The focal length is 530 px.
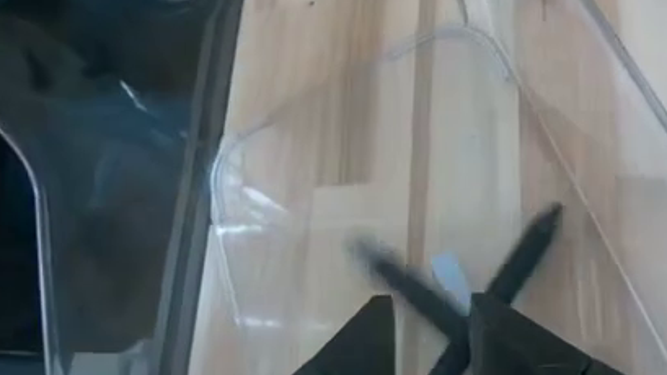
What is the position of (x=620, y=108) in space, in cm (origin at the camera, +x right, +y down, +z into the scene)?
(10.6, -2.9, 18.9)

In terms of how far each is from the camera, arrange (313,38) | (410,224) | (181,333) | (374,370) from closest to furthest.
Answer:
1. (374,370)
2. (410,224)
3. (181,333)
4. (313,38)

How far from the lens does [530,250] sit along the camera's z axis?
0.183 metres

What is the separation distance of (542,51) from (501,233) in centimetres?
7.7

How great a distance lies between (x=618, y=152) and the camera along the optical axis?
0.603 ft

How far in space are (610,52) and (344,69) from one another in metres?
0.112

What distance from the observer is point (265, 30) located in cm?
27.6

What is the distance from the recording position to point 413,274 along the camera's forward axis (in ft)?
0.652

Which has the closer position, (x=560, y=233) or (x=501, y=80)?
(x=560, y=233)

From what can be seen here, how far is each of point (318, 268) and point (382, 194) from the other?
0.039 meters

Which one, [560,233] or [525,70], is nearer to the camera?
[560,233]

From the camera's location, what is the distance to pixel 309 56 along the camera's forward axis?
25.9 centimetres

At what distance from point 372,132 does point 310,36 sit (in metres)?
0.066

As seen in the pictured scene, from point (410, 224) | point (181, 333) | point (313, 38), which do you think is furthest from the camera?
point (313, 38)

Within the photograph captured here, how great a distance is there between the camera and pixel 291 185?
237 mm

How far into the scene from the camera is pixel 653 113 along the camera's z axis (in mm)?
183

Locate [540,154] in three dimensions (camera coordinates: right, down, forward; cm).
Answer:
(7.9, -1.3, 19.6)

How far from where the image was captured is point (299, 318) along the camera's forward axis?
0.212 m

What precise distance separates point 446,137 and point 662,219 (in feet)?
0.278

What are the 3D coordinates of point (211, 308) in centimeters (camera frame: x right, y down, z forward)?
(-5.3, 5.3, 23.4)

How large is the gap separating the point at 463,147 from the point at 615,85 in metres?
0.061

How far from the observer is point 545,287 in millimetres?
178
